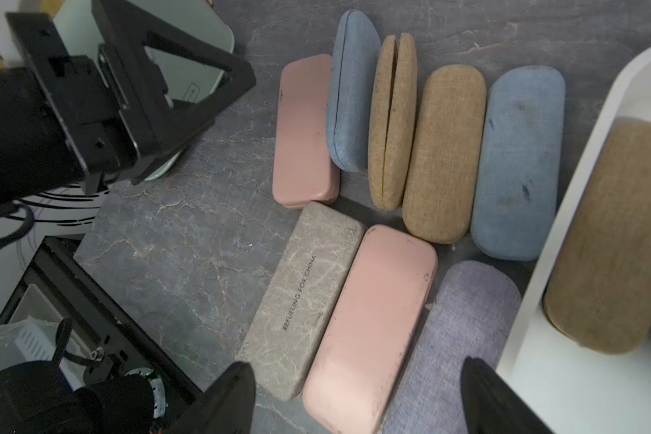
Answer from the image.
- I'm wondering whether the grey oblong cloth case at (288, 325) is less wide than 3.2 centimetres.
- no
